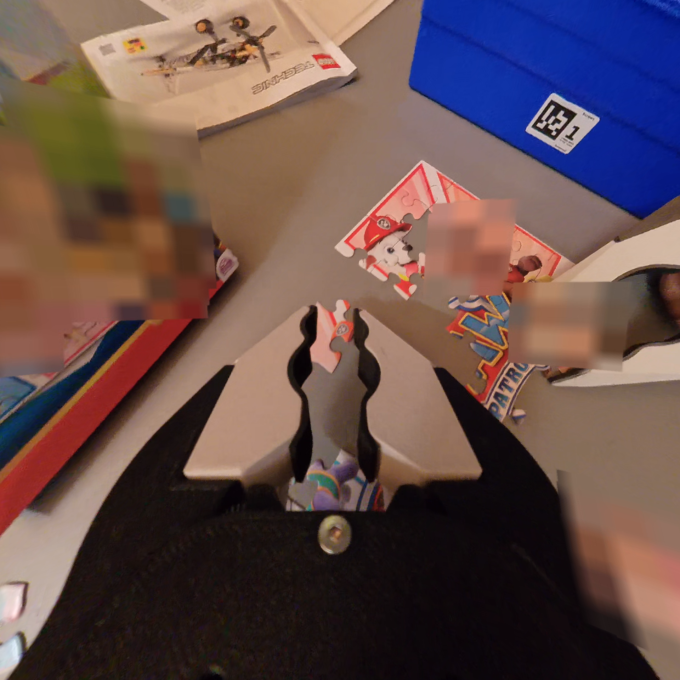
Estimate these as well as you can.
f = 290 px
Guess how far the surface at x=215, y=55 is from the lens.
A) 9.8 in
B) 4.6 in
A)

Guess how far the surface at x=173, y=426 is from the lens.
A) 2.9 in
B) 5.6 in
A)

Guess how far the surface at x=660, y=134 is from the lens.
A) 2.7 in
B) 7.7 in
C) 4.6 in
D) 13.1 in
B)

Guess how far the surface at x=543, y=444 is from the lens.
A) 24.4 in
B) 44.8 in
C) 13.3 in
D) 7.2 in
D)

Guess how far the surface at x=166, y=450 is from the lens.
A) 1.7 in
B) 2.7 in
B)

